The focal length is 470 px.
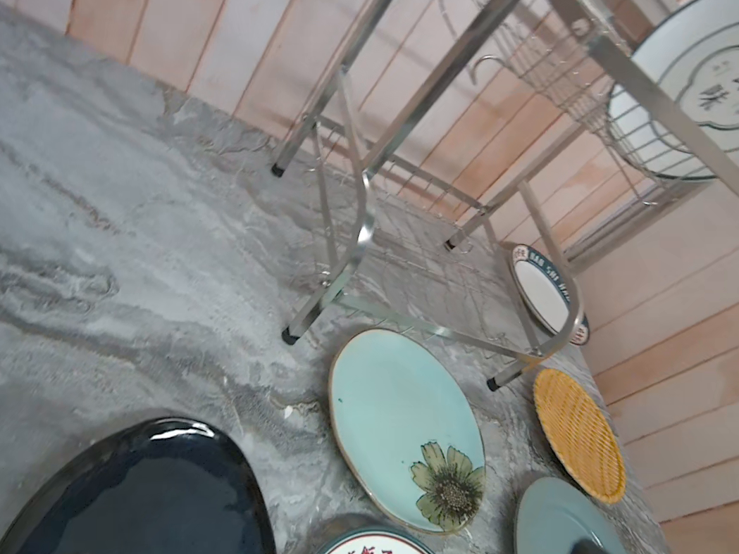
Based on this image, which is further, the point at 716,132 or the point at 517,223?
the point at 517,223

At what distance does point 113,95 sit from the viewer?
1.576 ft

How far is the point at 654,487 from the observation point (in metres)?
0.778

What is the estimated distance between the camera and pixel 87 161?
0.415m

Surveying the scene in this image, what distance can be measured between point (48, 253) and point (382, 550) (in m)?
0.338

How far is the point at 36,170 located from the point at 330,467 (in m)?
0.341

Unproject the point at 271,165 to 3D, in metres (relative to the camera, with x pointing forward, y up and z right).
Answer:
(0.580, 0.127, -0.123)

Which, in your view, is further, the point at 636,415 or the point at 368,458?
the point at 636,415

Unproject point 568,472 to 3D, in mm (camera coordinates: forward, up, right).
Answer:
(613, -234, 249)

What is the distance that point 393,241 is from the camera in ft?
2.151

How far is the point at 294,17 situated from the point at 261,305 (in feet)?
1.071

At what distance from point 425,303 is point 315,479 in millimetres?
291

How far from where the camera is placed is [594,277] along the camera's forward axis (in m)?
0.946

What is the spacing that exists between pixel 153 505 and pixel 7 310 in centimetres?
16.3

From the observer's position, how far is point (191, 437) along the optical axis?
31.8 centimetres

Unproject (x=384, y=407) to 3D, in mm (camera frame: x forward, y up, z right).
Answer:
(464, -121, 12)

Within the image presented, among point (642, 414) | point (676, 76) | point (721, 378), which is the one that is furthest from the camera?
point (642, 414)

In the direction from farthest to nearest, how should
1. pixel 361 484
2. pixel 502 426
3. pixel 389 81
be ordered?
pixel 389 81
pixel 502 426
pixel 361 484

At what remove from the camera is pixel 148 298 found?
14.95 inches

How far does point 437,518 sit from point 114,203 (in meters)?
0.392

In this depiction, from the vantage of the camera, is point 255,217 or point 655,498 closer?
point 255,217

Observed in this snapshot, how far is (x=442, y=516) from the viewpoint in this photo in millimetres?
425

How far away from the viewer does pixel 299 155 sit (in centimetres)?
62.9
